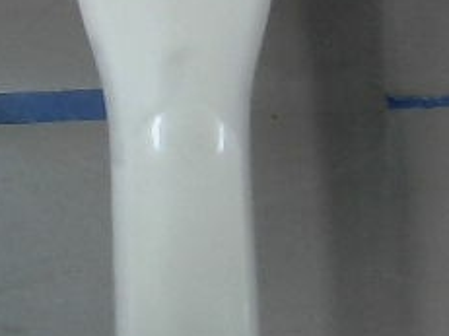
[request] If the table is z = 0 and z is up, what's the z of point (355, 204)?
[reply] 0.000 meters
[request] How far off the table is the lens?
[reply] 0.287 meters
